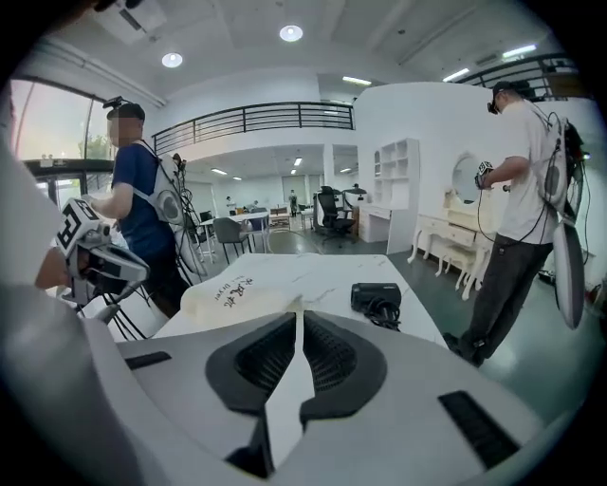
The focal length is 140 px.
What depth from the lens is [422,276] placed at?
4.969ft

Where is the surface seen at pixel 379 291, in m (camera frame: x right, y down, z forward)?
(0.185, 0.124, 0.305)

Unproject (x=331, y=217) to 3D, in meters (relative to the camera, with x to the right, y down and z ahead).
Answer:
(0.562, -0.419, 2.673)

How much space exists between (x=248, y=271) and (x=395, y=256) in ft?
7.607

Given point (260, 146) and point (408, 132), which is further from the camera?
point (260, 146)

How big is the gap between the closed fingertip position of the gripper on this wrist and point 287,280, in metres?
0.398

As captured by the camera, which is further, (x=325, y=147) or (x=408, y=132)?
(x=325, y=147)

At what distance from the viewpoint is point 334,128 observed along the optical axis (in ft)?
11.071

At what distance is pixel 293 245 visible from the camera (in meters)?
3.040

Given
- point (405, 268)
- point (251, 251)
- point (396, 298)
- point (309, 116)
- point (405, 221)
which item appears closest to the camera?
point (396, 298)

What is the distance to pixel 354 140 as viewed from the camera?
3.515 metres

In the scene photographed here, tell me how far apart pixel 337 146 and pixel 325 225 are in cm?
264.6

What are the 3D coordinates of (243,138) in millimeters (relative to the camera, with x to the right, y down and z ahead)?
(-1581, -2747, 3236)

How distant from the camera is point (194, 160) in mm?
3247

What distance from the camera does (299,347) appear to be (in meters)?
0.257

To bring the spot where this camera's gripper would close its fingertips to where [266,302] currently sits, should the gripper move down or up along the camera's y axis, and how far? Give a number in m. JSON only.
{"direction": "down", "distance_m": 0.098}

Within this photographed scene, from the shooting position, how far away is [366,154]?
3152 millimetres

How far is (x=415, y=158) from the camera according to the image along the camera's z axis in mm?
1772

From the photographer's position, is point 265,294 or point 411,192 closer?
point 265,294

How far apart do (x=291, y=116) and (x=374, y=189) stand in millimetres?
3006

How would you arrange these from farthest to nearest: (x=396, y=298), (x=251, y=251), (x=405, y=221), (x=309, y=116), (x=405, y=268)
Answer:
1. (x=309, y=116)
2. (x=251, y=251)
3. (x=405, y=221)
4. (x=405, y=268)
5. (x=396, y=298)

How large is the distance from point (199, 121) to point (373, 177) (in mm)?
5037

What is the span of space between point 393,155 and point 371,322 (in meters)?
3.055

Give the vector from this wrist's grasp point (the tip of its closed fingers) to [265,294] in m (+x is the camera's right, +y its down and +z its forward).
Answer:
(-0.087, 0.086, 0.238)

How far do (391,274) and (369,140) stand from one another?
3763 millimetres

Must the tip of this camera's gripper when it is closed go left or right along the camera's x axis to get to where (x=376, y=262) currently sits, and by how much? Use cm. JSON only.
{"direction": "right", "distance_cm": 31.8}

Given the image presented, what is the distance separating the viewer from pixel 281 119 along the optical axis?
3247 millimetres
